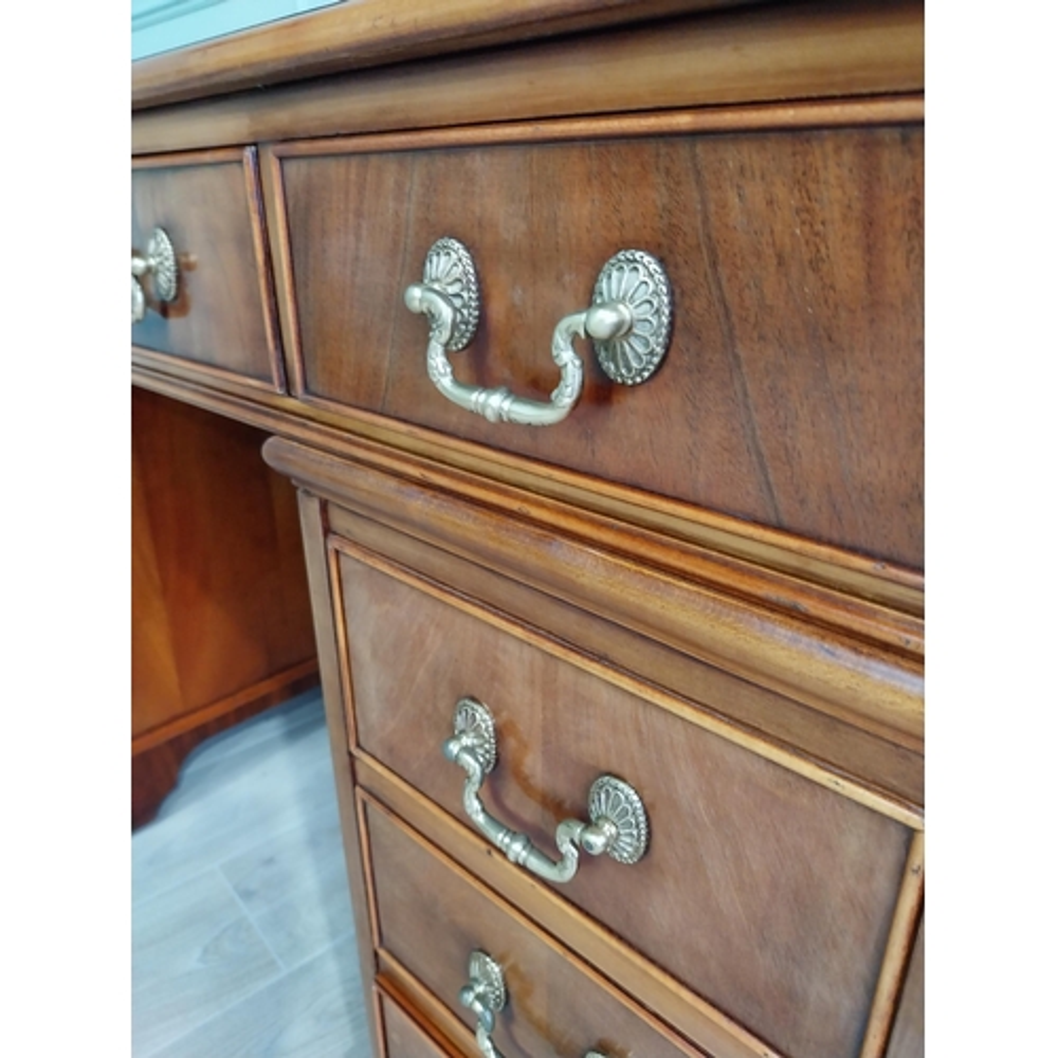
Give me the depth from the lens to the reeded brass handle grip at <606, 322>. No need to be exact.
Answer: That's 46 cm.
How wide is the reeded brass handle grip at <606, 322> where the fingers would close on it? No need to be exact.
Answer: Probably around 9 cm.
